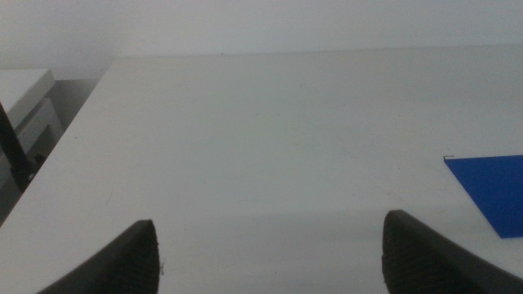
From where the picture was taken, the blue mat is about 33.5 centimetres away.
